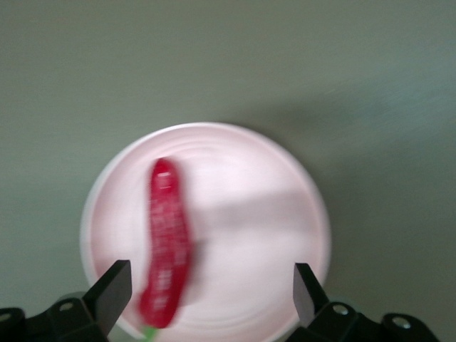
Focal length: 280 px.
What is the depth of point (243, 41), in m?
0.229
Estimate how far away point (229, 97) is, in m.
0.234
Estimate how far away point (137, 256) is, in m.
0.242
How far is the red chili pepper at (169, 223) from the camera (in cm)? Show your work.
True size: about 13.0 cm
Opposite edges: (160, 328), (175, 165)
Size in the image = sqrt((175 - 160)^2 + (328 - 165)^2) = 164 px
Depth = focal length * true size / size in the image = 280 * 13.0 / 164 = 22.2 cm
